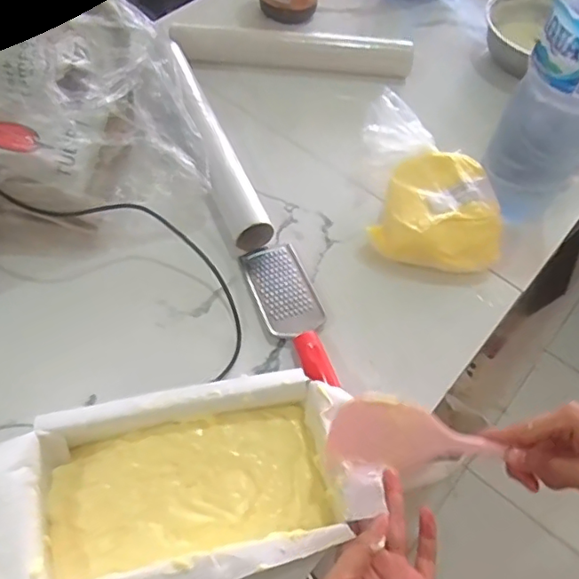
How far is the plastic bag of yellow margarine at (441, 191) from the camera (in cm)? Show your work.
Edge pixels: (389, 89), (389, 259)
True span: about 17.5 cm
Apparent span = 259 - 89 = 170 px
Focal length: about 570 px
Distance from the camera = focal length * true span / apparent span = 570 * 17.5 / 170 = 58.7 cm
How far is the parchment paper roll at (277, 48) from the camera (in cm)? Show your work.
Edge pixels: (172, 40), (413, 60)
True span: about 31.8 cm
Apparent span = sqrt((413 - 172)^2 + (60 - 40)^2) = 242 px
Distance from the camera = focal length * true span / apparent span = 570 * 31.8 / 242 = 74.9 cm
